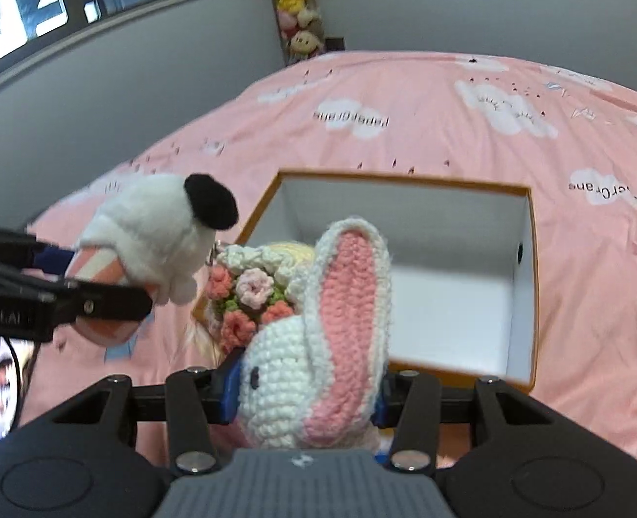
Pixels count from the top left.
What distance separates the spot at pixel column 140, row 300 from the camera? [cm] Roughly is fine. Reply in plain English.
The depth is 17 cm.

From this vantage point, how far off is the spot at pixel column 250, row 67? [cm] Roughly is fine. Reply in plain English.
Roughly 187 cm from the viewpoint.

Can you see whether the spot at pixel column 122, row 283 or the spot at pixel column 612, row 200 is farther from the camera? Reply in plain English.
The spot at pixel column 612, row 200.

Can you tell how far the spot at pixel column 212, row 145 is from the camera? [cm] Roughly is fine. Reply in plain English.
It's 72 cm away.

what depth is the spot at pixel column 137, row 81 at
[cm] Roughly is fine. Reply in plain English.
Approximately 133 cm.

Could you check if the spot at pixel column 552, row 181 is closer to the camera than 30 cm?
no

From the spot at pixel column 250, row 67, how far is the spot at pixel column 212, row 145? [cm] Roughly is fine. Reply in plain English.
About 144 cm, straight-line.

